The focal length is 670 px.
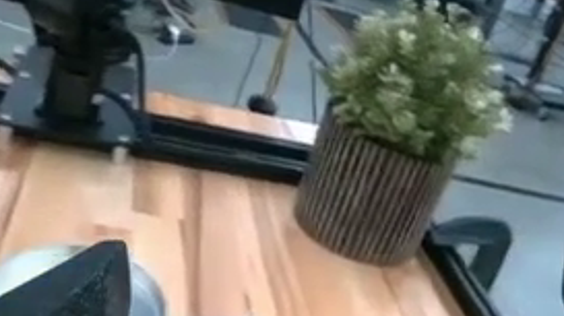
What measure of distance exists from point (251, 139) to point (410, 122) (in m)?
0.238

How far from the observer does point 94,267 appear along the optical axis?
0.092 m

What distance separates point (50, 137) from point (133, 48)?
0.117 metres

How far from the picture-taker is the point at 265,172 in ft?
2.277

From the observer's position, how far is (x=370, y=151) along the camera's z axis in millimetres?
563

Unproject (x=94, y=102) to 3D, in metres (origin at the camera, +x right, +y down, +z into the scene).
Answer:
(-0.183, -0.054, 0.653)

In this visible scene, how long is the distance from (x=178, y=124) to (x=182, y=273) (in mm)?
232

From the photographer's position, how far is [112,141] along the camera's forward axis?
63.5cm

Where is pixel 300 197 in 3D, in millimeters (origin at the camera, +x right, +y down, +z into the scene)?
(18, 37, 638)

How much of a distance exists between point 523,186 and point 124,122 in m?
2.774

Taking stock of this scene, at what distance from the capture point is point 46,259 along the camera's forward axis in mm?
270

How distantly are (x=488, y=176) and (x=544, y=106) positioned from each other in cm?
141.8

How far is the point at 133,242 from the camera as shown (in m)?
0.532

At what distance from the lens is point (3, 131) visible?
61.1 cm

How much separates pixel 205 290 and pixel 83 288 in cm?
43.1

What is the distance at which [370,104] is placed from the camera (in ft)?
1.785

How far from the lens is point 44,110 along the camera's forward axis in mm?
640

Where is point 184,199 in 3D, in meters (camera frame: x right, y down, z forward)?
(-0.089, 0.038, 0.617)
